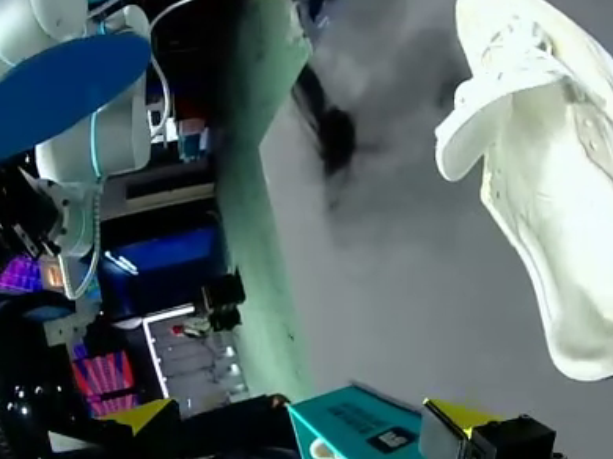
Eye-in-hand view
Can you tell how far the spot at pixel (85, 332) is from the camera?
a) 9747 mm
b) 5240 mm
b
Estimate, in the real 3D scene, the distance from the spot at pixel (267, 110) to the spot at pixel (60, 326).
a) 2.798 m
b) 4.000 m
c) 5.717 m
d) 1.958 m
c
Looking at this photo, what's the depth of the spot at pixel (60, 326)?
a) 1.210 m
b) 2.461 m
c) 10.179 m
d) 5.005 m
d
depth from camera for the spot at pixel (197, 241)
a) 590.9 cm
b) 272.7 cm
a
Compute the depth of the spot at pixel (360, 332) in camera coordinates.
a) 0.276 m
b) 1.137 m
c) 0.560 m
c
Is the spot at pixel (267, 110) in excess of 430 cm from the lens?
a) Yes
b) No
b
